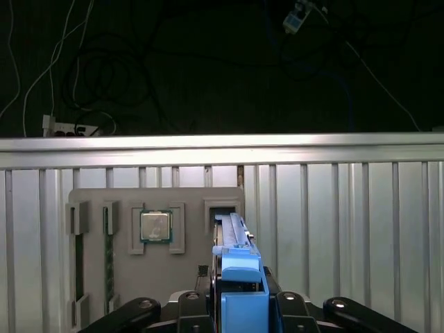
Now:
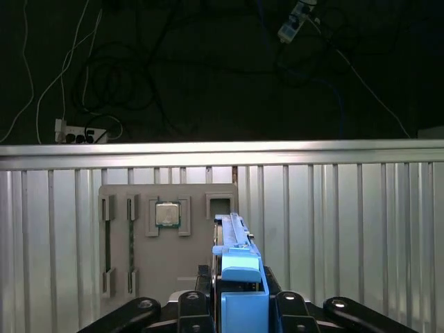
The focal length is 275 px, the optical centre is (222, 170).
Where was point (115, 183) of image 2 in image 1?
[90, 187]
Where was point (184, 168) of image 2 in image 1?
[177, 167]
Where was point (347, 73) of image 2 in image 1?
[356, 67]
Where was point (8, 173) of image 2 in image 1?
out of view
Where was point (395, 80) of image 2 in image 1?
[407, 73]
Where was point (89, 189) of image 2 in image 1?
[58, 194]
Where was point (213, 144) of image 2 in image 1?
[213, 138]
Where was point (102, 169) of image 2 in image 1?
[73, 169]
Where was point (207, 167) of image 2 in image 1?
[205, 166]
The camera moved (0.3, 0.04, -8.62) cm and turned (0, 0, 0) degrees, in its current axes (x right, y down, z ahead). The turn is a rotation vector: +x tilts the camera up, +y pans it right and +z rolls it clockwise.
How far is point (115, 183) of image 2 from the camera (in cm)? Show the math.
Same point in image 1: (90, 187)
Lens distortion: small
With the camera's turn undone = (90, 187) rotated by (0, 0, 0) degrees = (90, 187)
Shift in x = 90 - 115 = -25 px
Pixels from centre = 90 - 222 = -132 px
Depth = (focal length · move right - pixels from centre · move ahead) / shift = (275 · 0.3 - (-132) · (-8.62)) / (-25) = (82.5 - 1137.84) / (-25) = -1055.34 / (-25) = 42.2 cm
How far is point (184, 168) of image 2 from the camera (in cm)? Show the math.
Same point in image 1: (177, 167)
Lens distortion: small
With the camera's turn undone = (177, 167) rotated by (0, 0, 0) degrees = (177, 167)
Shift in x = 177 - 184 = -7 px, too small to triangulate
Estimated depth ≈ 42.4 cm
